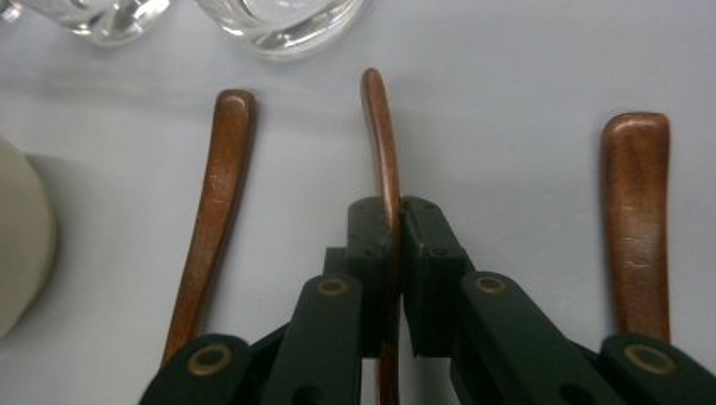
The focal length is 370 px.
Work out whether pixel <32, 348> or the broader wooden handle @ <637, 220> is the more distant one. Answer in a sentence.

Pixel <32, 348> lies farther out.

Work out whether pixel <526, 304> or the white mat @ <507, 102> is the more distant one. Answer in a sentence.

The white mat @ <507, 102> lies farther out.

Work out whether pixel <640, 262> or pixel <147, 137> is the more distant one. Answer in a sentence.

Pixel <147, 137> lies farther out.

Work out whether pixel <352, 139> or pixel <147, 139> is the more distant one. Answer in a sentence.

Pixel <147, 139> lies farther out.

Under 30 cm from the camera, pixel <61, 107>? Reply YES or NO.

YES.

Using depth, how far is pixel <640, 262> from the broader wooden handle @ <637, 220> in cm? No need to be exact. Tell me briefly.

1 cm

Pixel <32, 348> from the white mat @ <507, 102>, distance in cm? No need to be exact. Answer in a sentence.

The distance is about 20 cm.

